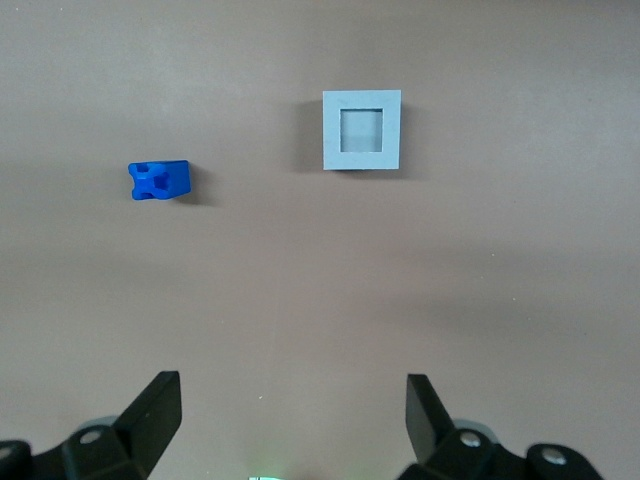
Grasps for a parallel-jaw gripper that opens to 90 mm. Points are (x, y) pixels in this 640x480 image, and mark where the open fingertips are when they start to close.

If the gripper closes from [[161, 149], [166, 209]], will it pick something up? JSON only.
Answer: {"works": true}

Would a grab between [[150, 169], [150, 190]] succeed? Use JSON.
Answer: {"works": false, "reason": "too_narrow"}

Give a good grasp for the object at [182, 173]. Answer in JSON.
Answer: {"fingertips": [[154, 207], [155, 152]]}

